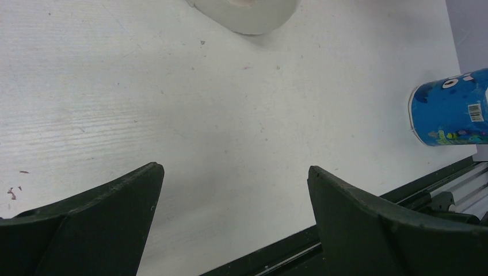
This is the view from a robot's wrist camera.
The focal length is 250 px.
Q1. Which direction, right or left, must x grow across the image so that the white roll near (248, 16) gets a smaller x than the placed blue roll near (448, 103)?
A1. right

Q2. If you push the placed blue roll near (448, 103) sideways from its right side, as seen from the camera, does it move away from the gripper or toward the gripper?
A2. toward the gripper

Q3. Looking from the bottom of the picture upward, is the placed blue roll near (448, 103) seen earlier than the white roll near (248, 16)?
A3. yes

